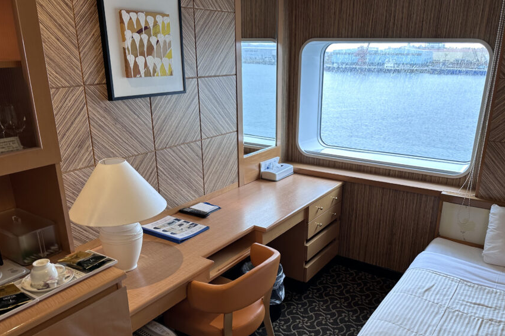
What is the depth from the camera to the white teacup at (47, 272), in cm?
142.8
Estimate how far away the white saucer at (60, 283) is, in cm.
145.6
